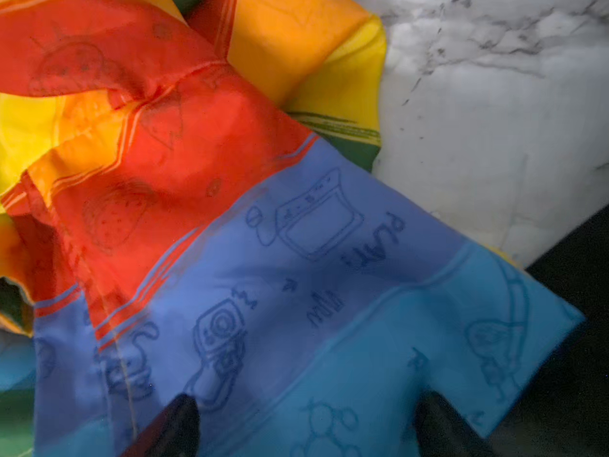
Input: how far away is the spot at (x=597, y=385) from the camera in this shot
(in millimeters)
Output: 104 millimeters
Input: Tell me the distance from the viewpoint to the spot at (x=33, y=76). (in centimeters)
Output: 11 centimeters
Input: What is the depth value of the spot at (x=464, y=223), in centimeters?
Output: 13 centimeters
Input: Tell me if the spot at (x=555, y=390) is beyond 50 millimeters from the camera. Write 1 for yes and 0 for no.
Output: 1
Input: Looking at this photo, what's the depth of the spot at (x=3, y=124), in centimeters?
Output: 14 centimeters
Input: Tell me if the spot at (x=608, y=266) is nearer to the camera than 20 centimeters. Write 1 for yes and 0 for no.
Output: 1
